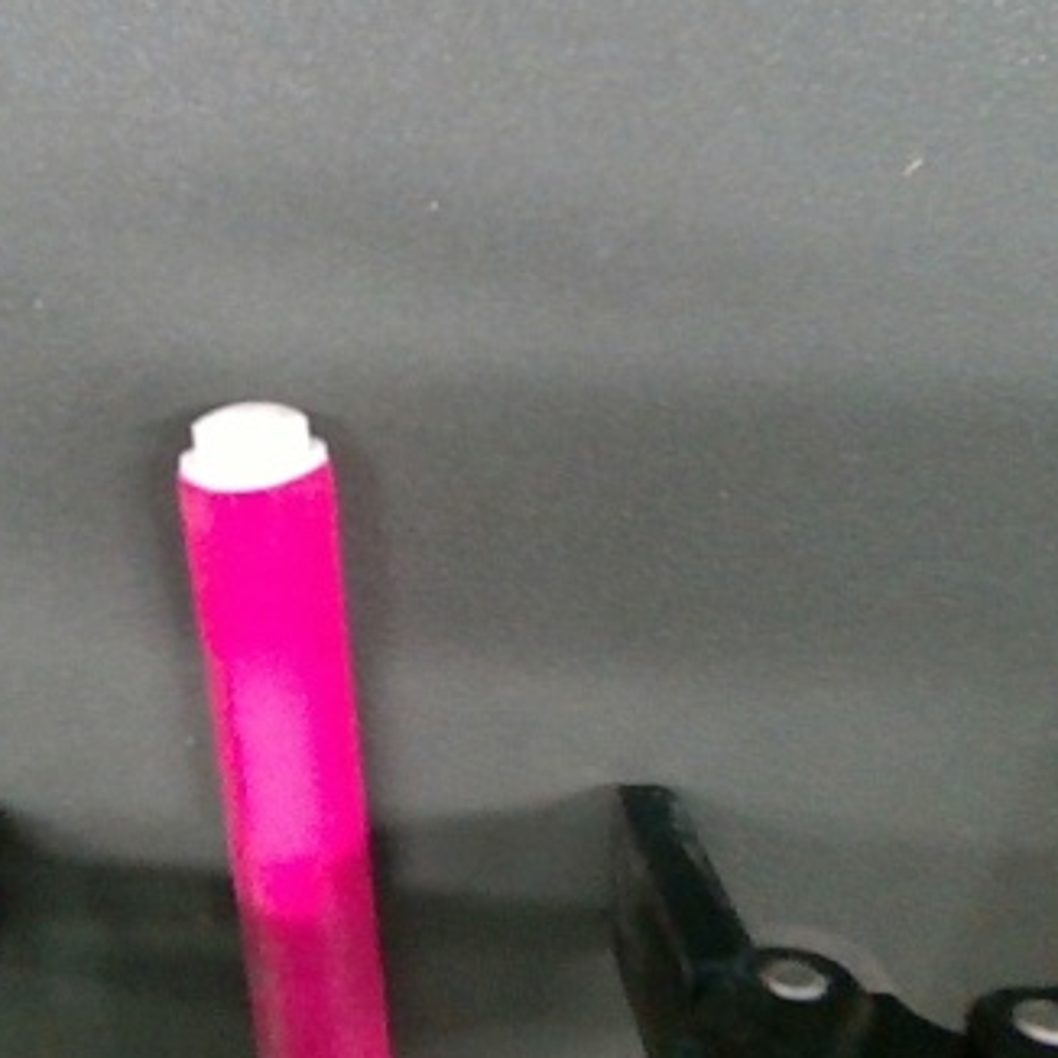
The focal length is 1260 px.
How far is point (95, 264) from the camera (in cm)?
13.3
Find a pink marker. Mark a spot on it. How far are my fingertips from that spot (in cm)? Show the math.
Where the fingertips would meet: at (301, 891), depth: about 16.4 cm
Pink marker: at (287, 793), depth: about 13.5 cm
Ahead = object depth - fingertip depth = 13.5 - 16.4 = -2.9 cm
Right of the fingertips: about 0.0 cm
Down from the fingertips: about -2.2 cm
Total distance = sqrt(ahead^2 + right^2 + down^2) = sqrt((-2.9)^2 + 0.0^2 + (-2.2)^2) = 3.6 cm
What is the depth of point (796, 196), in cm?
13.1
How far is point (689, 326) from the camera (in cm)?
13.4
